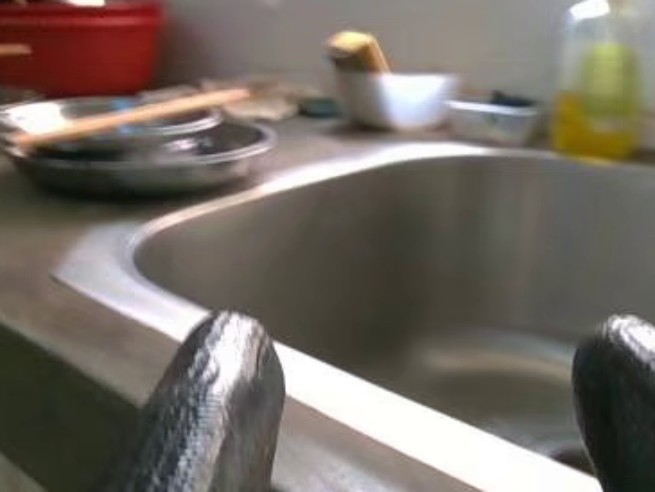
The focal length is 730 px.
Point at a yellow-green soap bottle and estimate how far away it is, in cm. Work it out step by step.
Pixel: (593, 83)
Edges: (564, 39), (636, 45)
Apparent size = √((636 − 564)² + (45 − 39)²) = 72 px
Real size ≈ 6.1 cm
Distance from the camera = focal length × real size ÷ apparent size = 730 × 6.1 ÷ 72 = 61.8 cm
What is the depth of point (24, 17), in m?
0.824
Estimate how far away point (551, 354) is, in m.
0.681
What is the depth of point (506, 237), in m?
0.674
